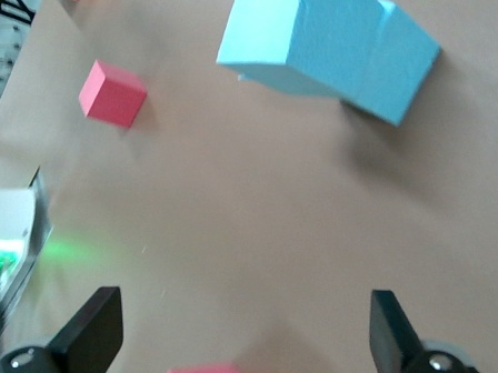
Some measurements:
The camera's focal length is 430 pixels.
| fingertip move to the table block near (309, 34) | Right 1 inch, up 4 inches, forward 3 inches |
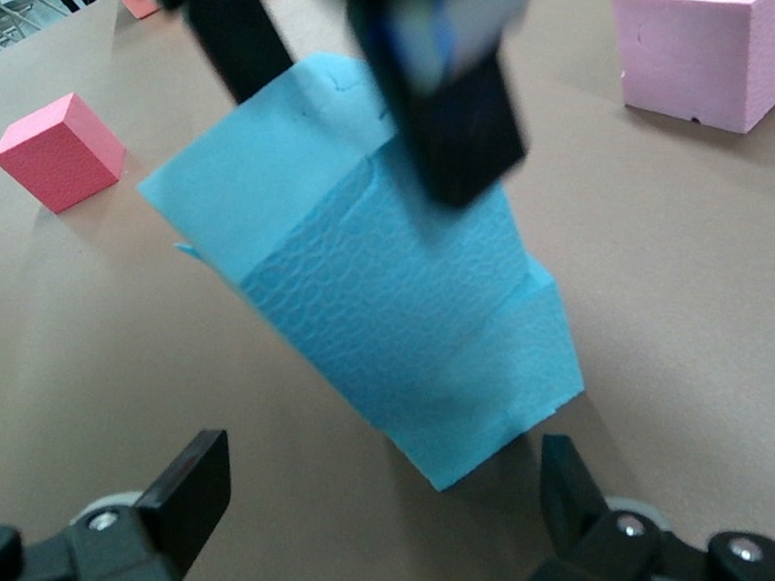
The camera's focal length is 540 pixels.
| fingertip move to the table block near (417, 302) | Right 0 inches, up 2 inches, back 1 inch |
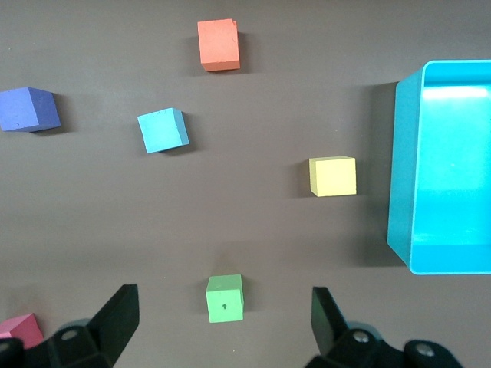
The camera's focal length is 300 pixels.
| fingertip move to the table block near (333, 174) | Right 6 inches, up 2 inches, forward 13 inches |
